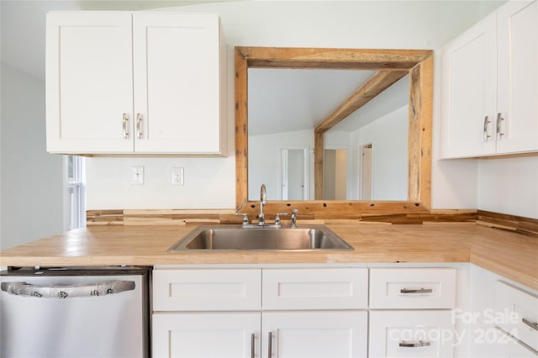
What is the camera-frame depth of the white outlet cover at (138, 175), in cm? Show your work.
Opposite edges: (137, 165), (137, 184)
Actual size across the view ≈ 12.2 cm
Size in pixels = 184 - 165 = 19 px
Focal length ≈ 250 px
Distance = focal length × actual size / size in pixels = 250 × 12.2 / 19 = 160.5 cm
